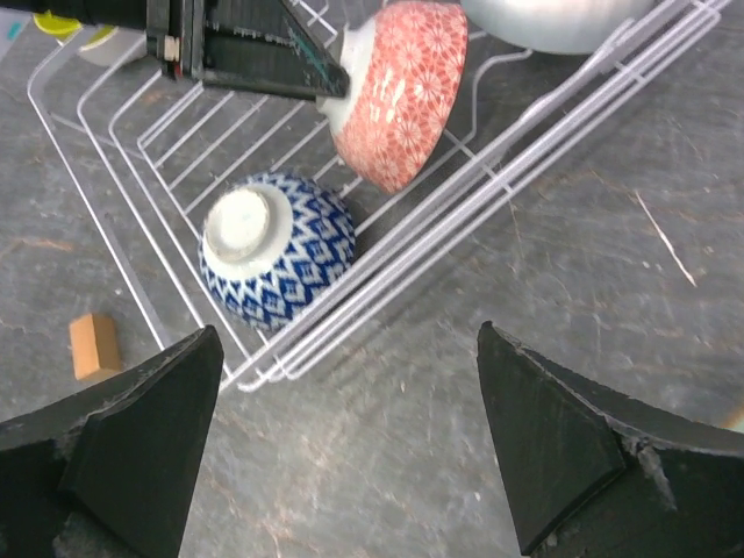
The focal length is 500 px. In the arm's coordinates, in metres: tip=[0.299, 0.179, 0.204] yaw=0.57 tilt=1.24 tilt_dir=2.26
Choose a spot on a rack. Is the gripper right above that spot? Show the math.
Rack: at (172, 165)
Spot straight below the gripper: (447, 400)
Gap right in the picture ≈ -0.239 m
Gap up in the picture ≈ 0.217 m
Picture right, in the arm's axes = (cos(yaw), sin(yaw)) = (cos(0.57), sin(0.57)) = (0.842, 0.540)
Picture up, in the arm's axes = (-sin(yaw), cos(yaw)) = (-0.540, 0.842)
Move = gap right · picture right + gap up · picture up = -0.239 · (0.842, 0.540) + 0.217 · (-0.540, 0.842) = (-0.318, 0.054) m
New position = tip + move = (0.299, 0.179) + (-0.318, 0.054) = (-0.019, 0.233) m
Length of the move = √((-0.318)² + 0.054²) = 0.323 m
Lined up (within 0.02 m)? 0.323 ≥ 0.02, so no
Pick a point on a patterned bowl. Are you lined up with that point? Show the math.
Patterned bowl: at (278, 233)
Spot straight below the gripper: (447, 400)
Gap right in the picture ≈ -0.088 m
Gap up in the picture ≈ 0.097 m
Picture right, in the arm's axes = (cos(yaw), sin(yaw)) = (cos(0.57), sin(0.57)) = (0.842, 0.540)
Picture up, in the arm's axes = (-sin(yaw), cos(yaw)) = (-0.540, 0.842)
Move = gap right · picture right + gap up · picture up = -0.088 · (0.842, 0.540) + 0.097 · (-0.540, 0.842) = (-0.126, 0.034) m
New position = tip + move = (0.299, 0.179) + (-0.126, 0.034) = (0.173, 0.213) m
Length of the move = √((-0.126)² + 0.034²) = 0.131 m
Lined up (within 0.02 m)? 0.131 ≥ 0.02, so no
